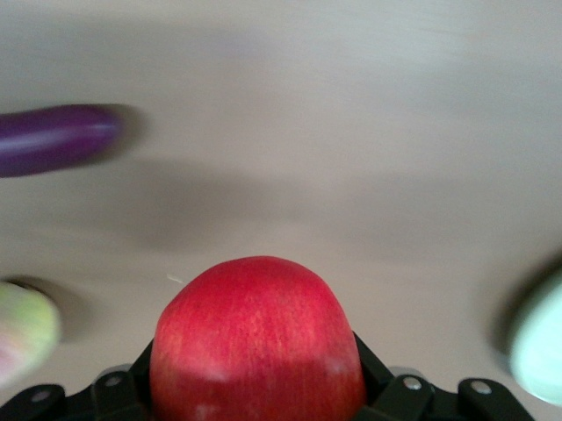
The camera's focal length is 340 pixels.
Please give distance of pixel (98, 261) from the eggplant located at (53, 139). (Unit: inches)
Close to 4.6 inches.
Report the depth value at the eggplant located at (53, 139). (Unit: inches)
Around 8.4 inches.
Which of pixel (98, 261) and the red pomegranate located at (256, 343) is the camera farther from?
The farther one is pixel (98, 261).
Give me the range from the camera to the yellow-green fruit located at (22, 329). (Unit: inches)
Its depth is about 10.4 inches.
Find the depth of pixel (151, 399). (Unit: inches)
I'd estimate 4.4 inches.
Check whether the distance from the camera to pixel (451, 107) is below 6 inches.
no
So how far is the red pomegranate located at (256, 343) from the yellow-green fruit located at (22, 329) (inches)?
It's about 10.2 inches.
